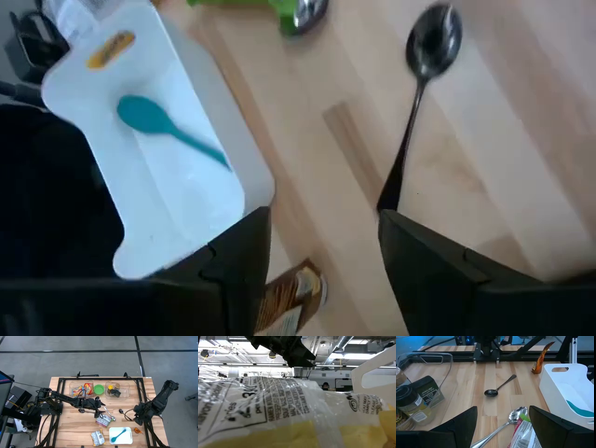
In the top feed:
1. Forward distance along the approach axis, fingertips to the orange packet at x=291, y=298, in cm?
8.1 cm.
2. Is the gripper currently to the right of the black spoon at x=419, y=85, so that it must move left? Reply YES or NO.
NO.
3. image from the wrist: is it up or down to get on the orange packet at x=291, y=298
Down.
